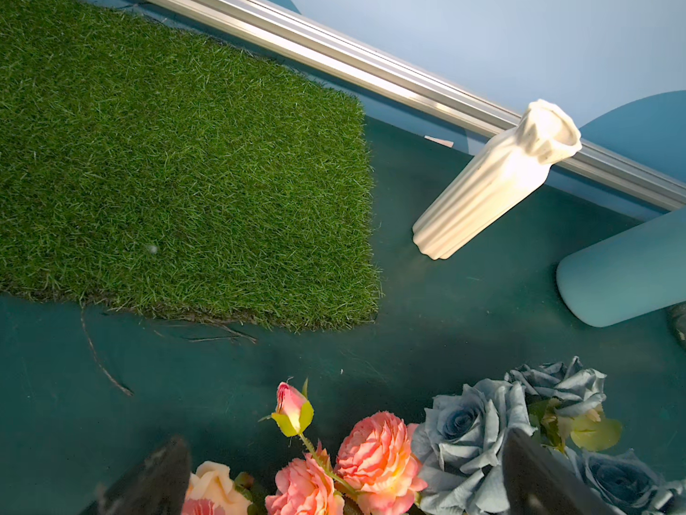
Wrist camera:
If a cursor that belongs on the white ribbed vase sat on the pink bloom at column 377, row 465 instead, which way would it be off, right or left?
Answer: left
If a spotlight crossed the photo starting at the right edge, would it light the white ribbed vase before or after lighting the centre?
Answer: before
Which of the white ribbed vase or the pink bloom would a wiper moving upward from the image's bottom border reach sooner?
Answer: the pink bloom
